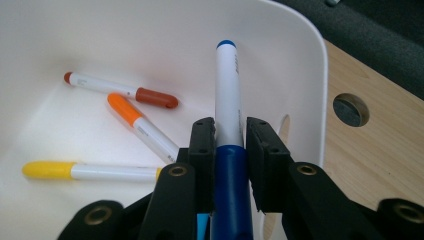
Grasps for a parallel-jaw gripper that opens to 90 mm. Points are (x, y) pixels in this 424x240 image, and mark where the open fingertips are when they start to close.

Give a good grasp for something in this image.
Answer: [[37, 202], [68, 142]]

